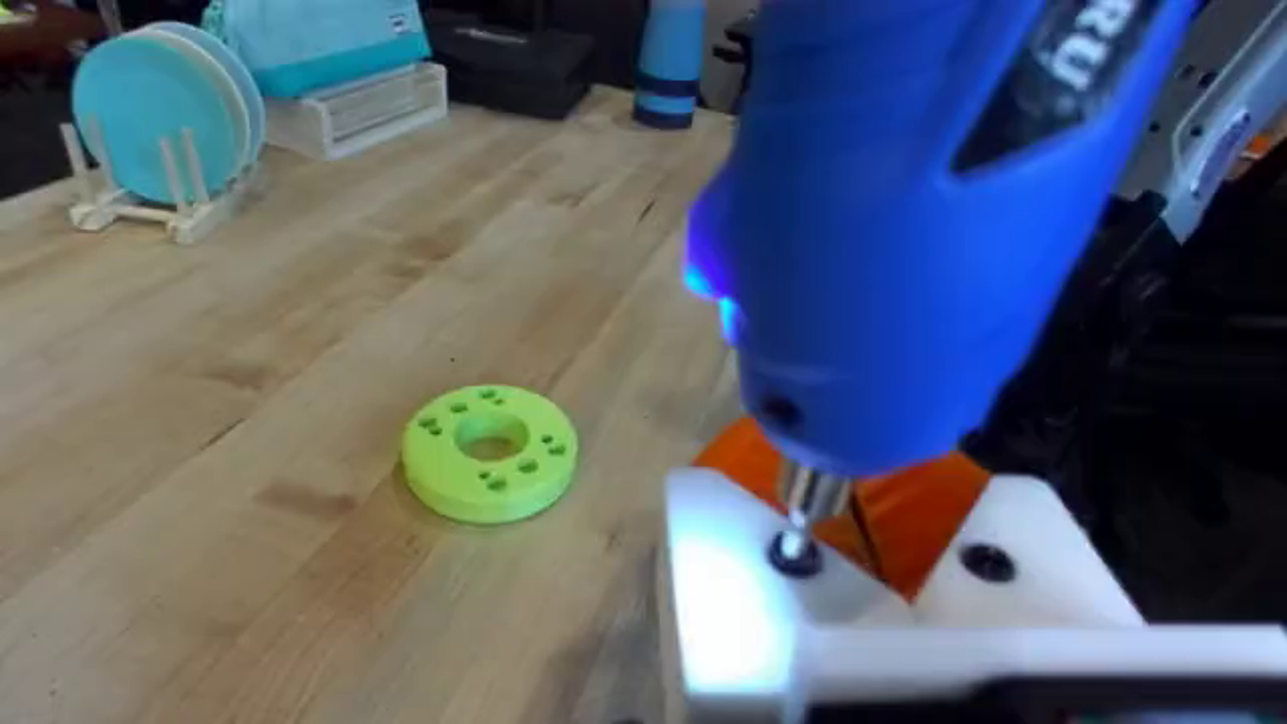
Operator: Calculate the distance from the bright green disc at (489, 439) to the white holder at (105, 204). (in cm)
Robot: 36.8
Operator: To grasp the bright green disc, what opening width is needed? (in cm)
Robot: 8.5
Operator: What is the depth value of the white holder at (105, 204)? (in cm)
Robot: 53.0
